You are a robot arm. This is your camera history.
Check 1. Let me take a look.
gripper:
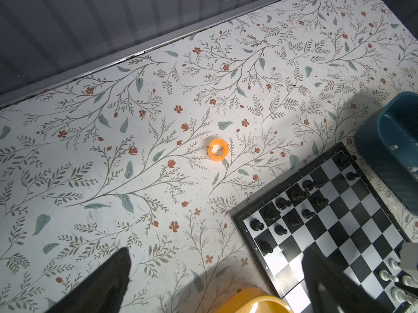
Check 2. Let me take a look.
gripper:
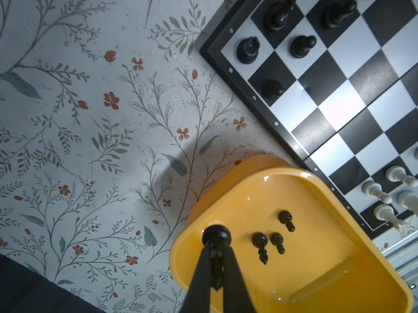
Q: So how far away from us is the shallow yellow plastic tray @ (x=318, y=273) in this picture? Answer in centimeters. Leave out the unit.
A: 24.3
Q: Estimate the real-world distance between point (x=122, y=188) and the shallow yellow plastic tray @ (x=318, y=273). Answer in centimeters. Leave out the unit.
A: 28.9
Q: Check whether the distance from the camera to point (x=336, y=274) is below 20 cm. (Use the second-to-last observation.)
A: Yes
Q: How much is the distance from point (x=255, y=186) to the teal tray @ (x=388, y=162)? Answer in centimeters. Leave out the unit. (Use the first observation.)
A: 26.2
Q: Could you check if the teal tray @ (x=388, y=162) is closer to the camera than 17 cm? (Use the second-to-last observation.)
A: No
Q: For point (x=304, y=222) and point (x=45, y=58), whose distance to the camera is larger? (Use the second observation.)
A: point (x=304, y=222)
